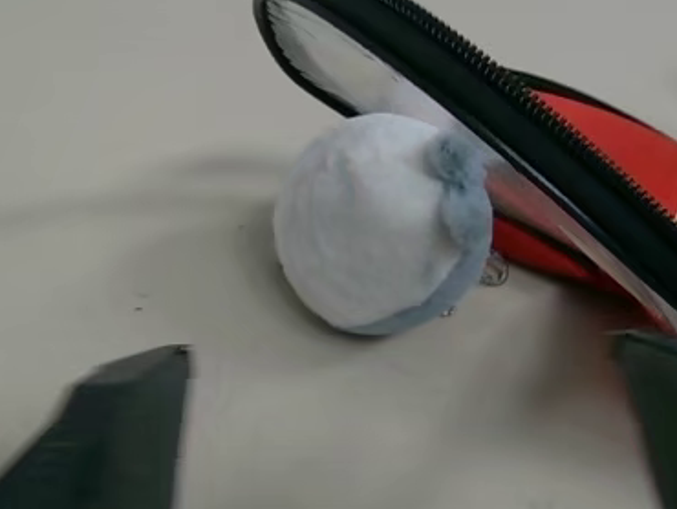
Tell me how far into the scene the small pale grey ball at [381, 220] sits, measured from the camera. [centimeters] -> 19.3
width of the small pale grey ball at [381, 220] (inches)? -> 2.5
